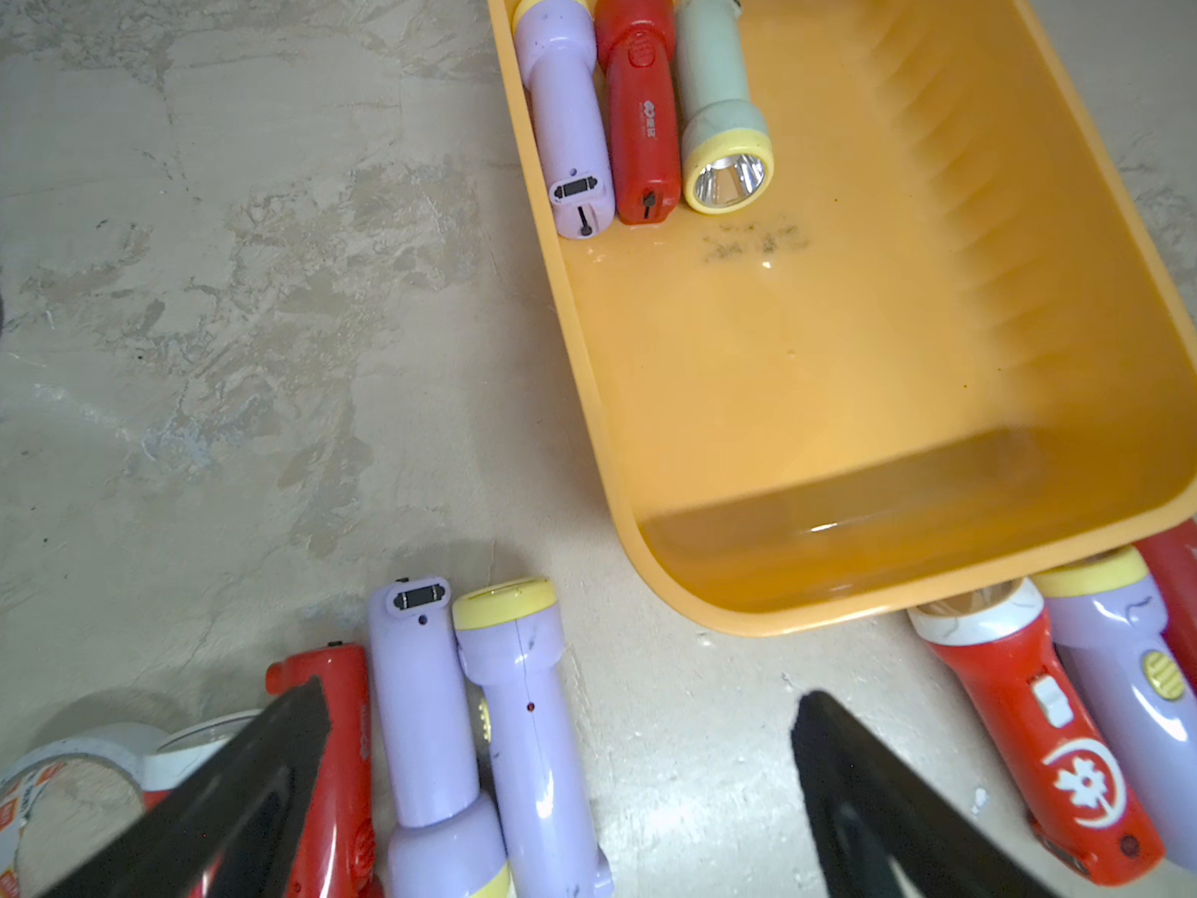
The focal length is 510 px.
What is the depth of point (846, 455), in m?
0.26
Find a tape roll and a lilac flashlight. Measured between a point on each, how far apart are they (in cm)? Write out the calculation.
Tape roll: at (156, 757), depth ≈ 18.9 cm
Lilac flashlight: at (508, 619), depth ≈ 20.1 cm
Difference in the image plane ≈ 13.8 cm
Depth difference = 20.1 - 18.9 = 1.2 cm
Straight-line distance = √(difference in the image plane² + depth difference²) = √(13.8² + 1.2²) = 13.9 cm
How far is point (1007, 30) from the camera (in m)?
0.26
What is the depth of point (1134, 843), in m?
0.20
